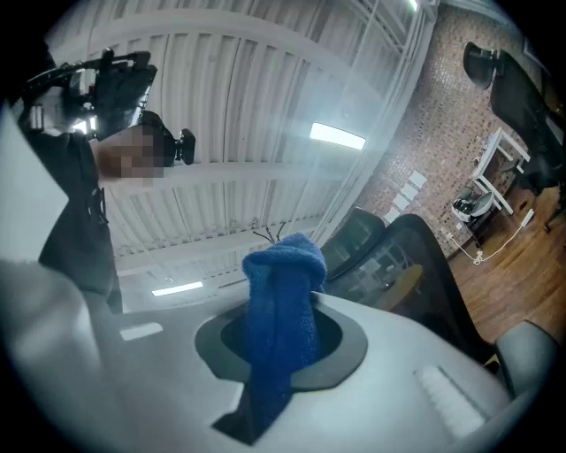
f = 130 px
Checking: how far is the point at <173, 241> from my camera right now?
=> 2.152 meters.
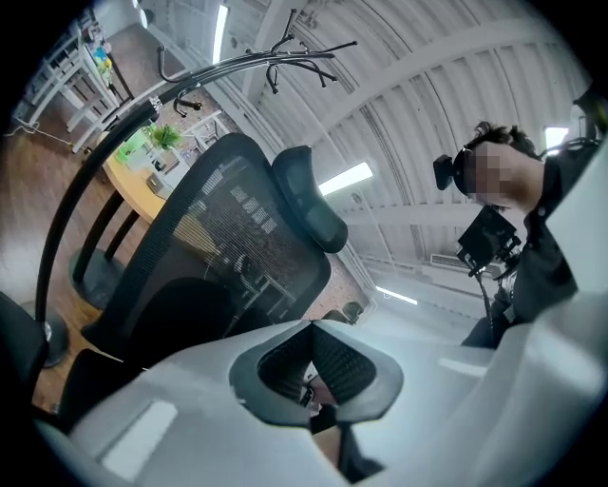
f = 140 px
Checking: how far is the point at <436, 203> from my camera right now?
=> 1.521 meters.
